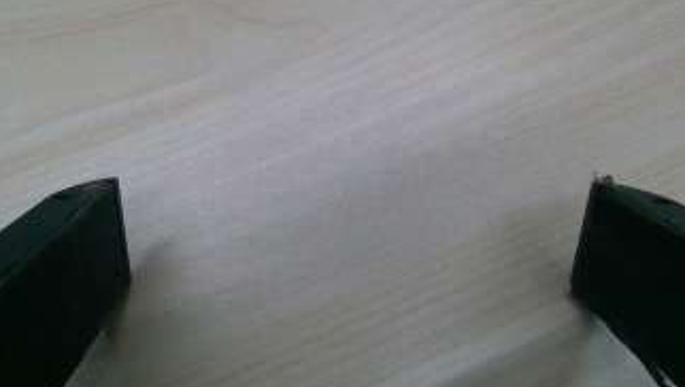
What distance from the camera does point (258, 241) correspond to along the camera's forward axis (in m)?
0.102

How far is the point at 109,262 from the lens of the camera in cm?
7.8

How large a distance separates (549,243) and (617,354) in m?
0.024

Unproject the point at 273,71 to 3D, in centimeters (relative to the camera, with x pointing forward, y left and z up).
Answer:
(12.1, 1.9, 3.3)

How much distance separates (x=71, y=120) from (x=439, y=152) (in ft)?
0.305

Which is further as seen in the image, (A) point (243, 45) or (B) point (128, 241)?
(A) point (243, 45)

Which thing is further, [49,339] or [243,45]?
[243,45]

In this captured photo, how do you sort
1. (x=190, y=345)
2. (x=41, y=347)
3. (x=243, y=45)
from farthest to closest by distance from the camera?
(x=243, y=45), (x=190, y=345), (x=41, y=347)

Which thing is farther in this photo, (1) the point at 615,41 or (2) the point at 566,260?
(1) the point at 615,41

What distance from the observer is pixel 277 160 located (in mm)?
111

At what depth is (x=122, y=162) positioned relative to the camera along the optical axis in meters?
0.108

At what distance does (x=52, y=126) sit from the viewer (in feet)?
0.366

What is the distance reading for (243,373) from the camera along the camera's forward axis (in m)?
0.091

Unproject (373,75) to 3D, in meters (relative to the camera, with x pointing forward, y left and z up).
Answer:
(0.122, -0.008, 0.031)

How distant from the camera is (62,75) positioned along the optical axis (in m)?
0.118

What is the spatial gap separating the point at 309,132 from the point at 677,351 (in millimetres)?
81

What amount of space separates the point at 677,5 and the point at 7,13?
0.640 feet

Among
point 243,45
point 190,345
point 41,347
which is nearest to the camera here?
point 41,347

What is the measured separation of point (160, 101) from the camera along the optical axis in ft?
0.380

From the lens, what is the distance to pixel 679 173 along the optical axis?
11.4 centimetres

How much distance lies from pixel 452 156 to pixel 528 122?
0.074 feet

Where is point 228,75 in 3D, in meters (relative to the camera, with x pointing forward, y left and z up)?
(0.120, 0.031, 0.032)

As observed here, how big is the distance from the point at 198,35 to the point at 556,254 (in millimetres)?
106
